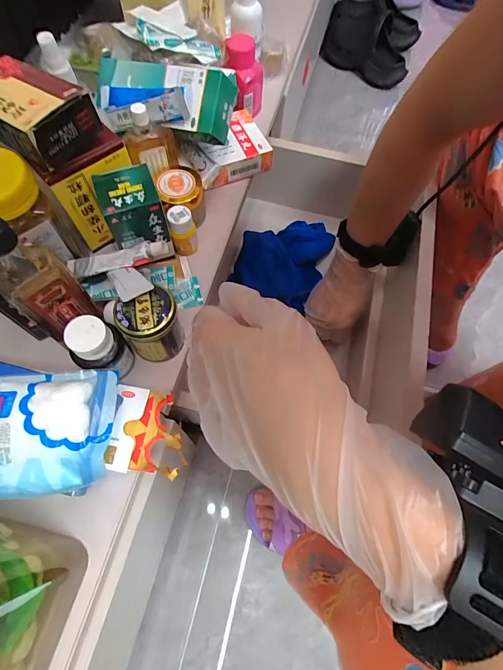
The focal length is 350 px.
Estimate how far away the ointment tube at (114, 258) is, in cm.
33.4
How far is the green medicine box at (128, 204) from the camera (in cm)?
34.5
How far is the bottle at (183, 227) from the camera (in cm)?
37.3
